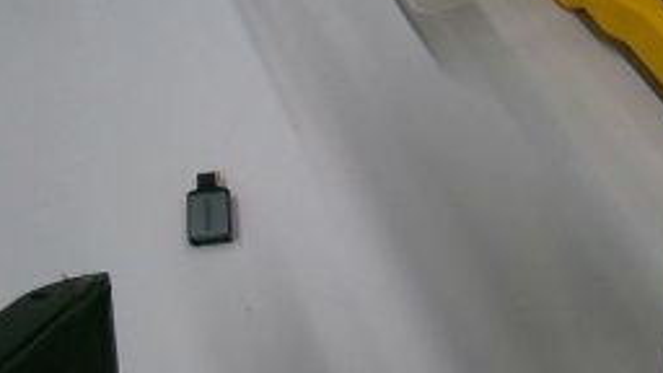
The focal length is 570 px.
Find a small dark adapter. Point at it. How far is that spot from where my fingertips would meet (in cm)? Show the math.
Where the fingertips would meet: pixel (377, 281), depth ≈ 11.2 cm
Small dark adapter: pixel (211, 200), depth ≈ 19.1 cm
Forward = object depth − fingertip depth = 19.1 − 11.2 = 7.9 cm
Right of the fingertips ≈ -5.0 cm
Down from the fingertips ≈ -2.3 cm
Straight-line distance = √(forward² + right² + down²) = √(7.9² + (-5.0)² + (-2.3)²) = 9.6 cm
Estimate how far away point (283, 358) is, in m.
0.174
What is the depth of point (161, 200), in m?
0.198
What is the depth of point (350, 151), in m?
0.207
